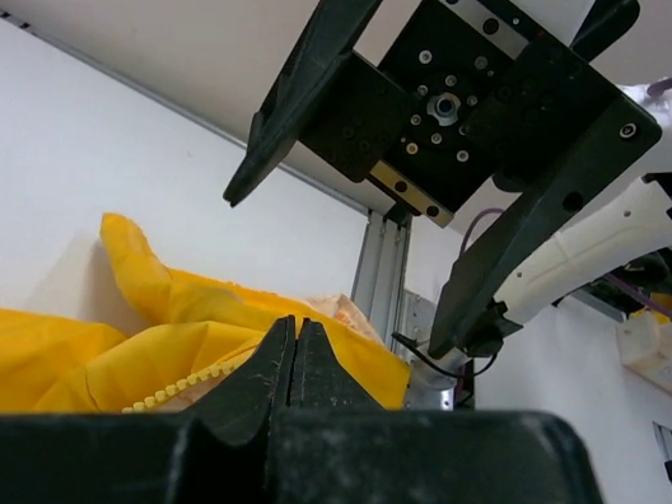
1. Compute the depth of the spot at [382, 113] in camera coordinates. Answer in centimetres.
23.0
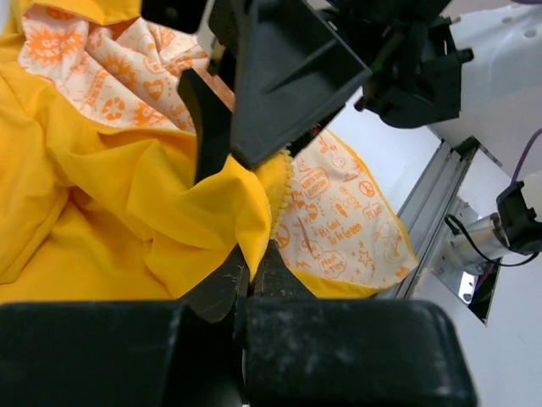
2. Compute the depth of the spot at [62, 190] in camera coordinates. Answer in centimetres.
31.6
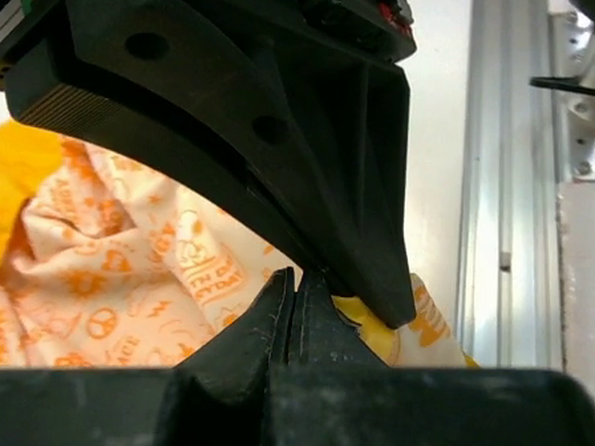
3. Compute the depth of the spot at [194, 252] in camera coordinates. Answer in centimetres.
41.5
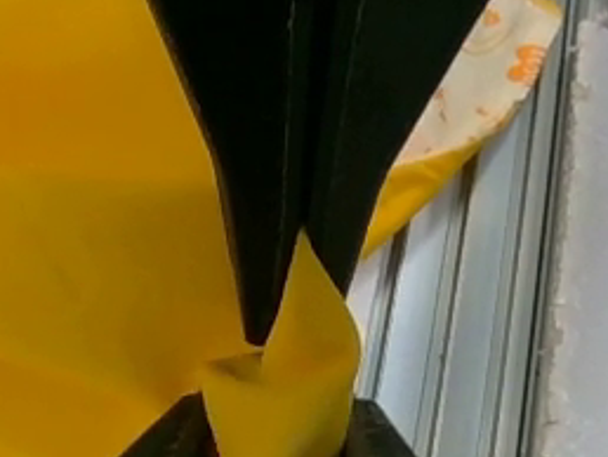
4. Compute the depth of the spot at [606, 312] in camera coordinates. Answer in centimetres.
41.7
